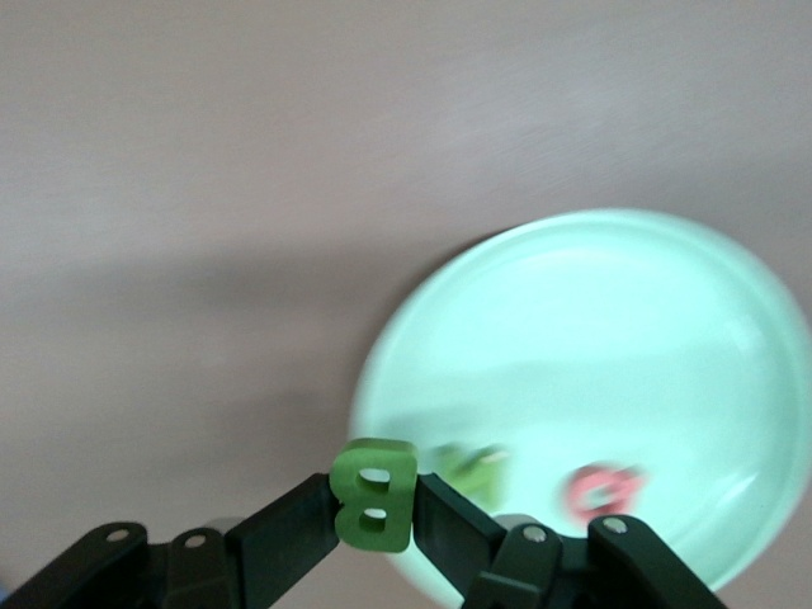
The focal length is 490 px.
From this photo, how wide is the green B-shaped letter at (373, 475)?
0.9 inches
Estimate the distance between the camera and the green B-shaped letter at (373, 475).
5.7 inches
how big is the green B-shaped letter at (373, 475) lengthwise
1.3 inches
